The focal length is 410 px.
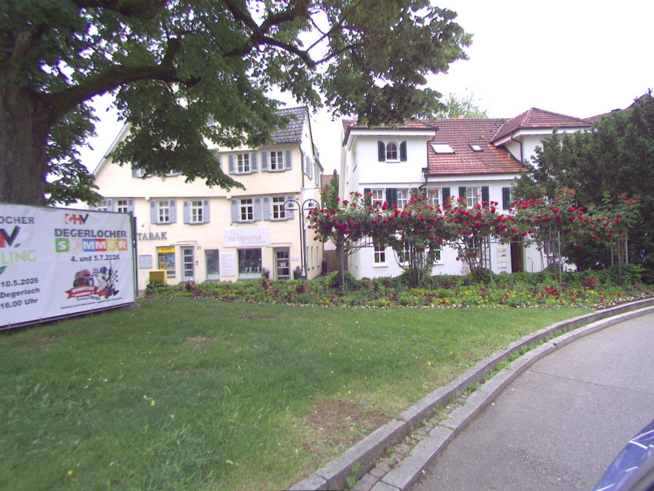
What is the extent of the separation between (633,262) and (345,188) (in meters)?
19.6

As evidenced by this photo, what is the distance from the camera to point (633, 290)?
11.3 m

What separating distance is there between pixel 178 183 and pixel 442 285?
16784 mm

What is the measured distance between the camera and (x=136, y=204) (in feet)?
74.5

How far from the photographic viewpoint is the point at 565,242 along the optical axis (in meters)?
14.8

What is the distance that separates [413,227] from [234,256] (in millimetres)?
12427

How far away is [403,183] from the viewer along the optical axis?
21372 millimetres

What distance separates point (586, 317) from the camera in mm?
8008

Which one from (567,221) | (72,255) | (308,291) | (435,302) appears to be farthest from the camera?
(567,221)

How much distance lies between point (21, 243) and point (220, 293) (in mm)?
5814

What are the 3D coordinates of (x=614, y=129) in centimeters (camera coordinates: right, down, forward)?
(915, -354, 1314)

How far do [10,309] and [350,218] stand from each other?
7864mm

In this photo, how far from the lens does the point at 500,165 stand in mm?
22171

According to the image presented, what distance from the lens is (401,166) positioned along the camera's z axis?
2129 cm

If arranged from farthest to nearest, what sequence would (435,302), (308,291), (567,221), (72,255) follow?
1. (567,221)
2. (308,291)
3. (435,302)
4. (72,255)

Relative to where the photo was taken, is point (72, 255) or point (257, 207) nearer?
point (72, 255)

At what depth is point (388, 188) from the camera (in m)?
21.2

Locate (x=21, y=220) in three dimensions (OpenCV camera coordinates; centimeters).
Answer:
(-472, -37, 615)

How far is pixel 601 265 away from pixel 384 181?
1021 centimetres

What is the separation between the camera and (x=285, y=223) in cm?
2168

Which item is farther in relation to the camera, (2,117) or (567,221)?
(567,221)

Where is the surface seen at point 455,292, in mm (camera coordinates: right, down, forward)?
(3217, 1133, 10283)

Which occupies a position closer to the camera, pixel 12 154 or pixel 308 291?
pixel 12 154
